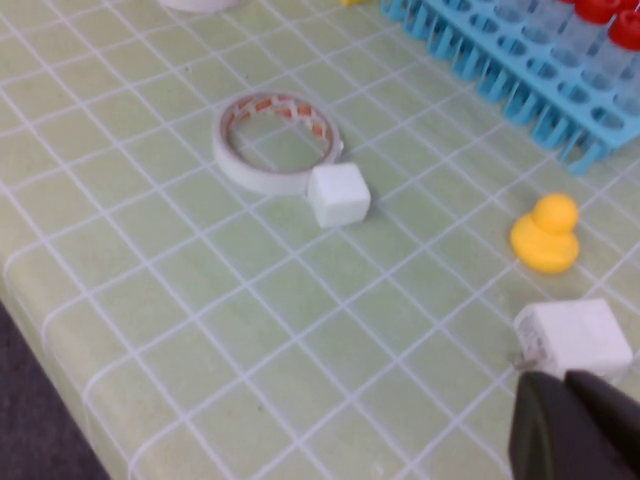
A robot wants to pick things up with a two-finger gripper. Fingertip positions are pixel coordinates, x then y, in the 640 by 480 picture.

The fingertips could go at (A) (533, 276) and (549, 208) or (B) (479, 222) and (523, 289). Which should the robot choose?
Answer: A

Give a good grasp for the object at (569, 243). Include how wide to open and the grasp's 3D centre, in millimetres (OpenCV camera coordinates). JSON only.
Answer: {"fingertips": [[533, 196], [557, 293]], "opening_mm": 87, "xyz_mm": [166, -4, 435]}

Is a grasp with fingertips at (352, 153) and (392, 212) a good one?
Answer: No

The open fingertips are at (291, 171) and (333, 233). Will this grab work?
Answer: Yes

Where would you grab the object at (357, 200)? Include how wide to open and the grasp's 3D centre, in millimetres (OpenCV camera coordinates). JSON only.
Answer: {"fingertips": [[261, 158], [284, 207]], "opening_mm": 49, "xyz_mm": [-28, -47, 436]}

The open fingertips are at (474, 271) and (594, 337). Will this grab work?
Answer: No

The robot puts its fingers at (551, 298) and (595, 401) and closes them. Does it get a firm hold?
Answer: Yes

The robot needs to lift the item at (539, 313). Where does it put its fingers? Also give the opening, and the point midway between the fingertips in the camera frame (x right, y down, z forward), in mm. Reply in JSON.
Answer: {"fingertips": [[506, 336], [626, 374]], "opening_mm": 79, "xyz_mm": [162, 69, 388]}

